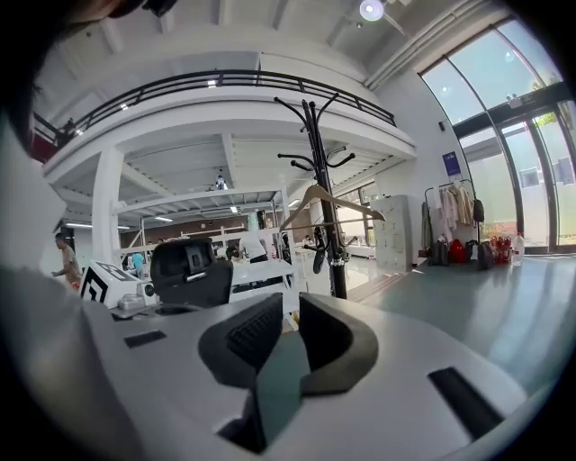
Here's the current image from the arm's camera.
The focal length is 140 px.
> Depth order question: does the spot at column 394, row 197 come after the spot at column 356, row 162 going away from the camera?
no
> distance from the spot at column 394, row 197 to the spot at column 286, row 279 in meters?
3.05
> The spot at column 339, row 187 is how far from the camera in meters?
4.78
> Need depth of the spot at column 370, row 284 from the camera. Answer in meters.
2.30
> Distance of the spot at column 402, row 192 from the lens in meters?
2.77
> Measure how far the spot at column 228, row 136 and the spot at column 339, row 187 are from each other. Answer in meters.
4.22
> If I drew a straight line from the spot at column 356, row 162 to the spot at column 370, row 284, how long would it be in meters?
3.01
